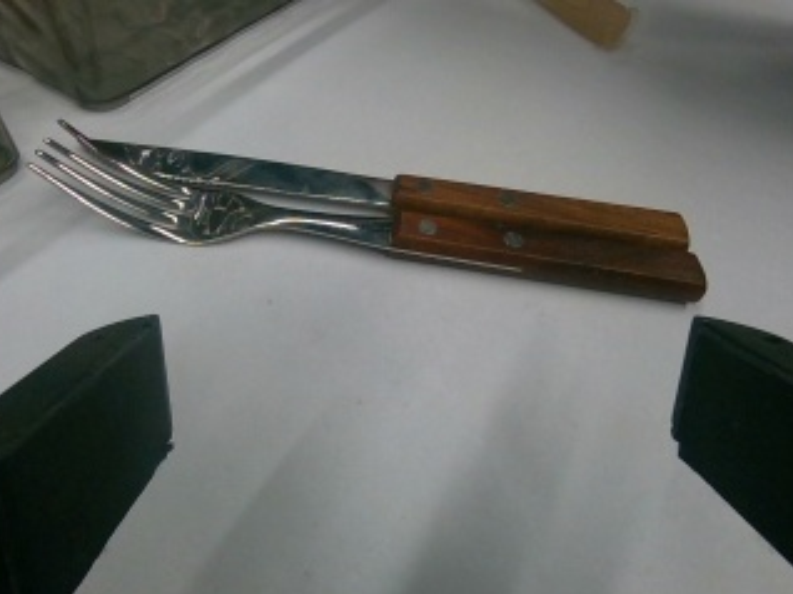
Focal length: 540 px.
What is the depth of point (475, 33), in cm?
26.3
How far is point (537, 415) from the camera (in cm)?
14.4
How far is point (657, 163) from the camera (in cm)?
21.6
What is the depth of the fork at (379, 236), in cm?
16.1
